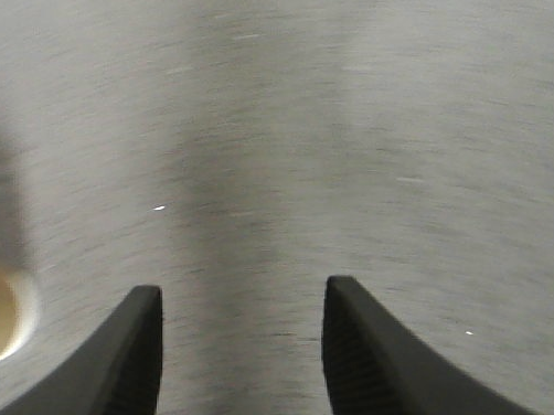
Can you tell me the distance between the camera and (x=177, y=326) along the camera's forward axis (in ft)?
1.065

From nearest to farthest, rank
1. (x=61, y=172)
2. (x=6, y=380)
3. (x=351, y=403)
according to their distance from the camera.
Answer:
(x=351, y=403), (x=6, y=380), (x=61, y=172)

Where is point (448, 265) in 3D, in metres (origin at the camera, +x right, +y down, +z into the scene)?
(0.096, 0.032, 0.318)

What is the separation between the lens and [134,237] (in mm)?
342

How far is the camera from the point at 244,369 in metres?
0.314

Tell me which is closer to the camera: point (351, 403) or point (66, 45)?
point (351, 403)

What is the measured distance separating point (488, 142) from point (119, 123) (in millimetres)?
235

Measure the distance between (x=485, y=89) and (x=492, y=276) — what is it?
0.375ft

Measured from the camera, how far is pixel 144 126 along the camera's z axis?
36.2 centimetres

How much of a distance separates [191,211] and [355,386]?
253 mm

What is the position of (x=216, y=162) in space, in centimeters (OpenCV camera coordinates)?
(-3.9, -2.9, 35.0)

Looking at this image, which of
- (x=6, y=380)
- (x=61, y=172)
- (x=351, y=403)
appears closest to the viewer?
(x=351, y=403)

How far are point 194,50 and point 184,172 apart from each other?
91mm

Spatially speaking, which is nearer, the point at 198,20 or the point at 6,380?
the point at 6,380

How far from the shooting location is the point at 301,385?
1.013ft

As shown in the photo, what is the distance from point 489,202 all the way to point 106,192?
235 millimetres

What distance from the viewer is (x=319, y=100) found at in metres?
0.354

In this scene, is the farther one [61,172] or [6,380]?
[61,172]

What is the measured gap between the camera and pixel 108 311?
332 mm

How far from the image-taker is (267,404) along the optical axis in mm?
308

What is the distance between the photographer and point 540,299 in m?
0.308

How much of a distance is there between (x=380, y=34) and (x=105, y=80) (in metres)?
0.191

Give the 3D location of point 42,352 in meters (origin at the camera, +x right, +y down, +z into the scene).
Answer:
(-0.142, 0.088, 0.331)
